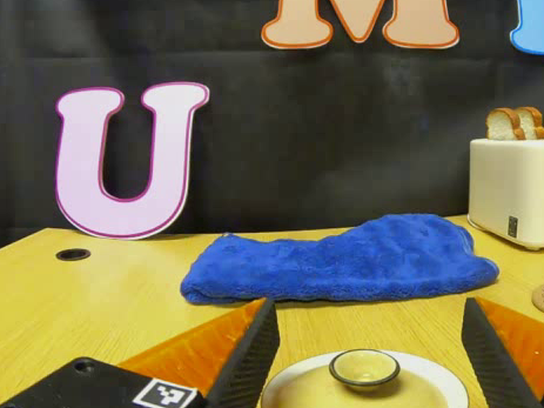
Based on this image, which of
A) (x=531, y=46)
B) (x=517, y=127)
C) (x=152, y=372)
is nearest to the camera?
(x=152, y=372)

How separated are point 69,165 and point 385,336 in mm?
589

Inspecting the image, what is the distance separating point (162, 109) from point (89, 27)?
23.7 centimetres

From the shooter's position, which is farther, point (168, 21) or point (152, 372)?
point (168, 21)

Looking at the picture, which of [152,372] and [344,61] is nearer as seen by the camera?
[152,372]

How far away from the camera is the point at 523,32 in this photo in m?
0.53

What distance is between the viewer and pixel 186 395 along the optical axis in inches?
3.27

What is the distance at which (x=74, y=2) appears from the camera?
0.55 metres

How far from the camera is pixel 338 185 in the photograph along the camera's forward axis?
0.65m

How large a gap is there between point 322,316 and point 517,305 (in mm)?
177

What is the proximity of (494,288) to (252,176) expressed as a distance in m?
0.44

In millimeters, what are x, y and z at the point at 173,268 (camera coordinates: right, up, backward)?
(-135, -101, -492)

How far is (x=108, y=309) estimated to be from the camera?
357mm

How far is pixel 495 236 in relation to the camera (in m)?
0.48

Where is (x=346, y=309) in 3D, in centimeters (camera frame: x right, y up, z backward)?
(6.4, -11.5, -34.0)

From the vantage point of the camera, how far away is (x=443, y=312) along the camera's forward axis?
301 mm

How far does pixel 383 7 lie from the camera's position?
564 millimetres
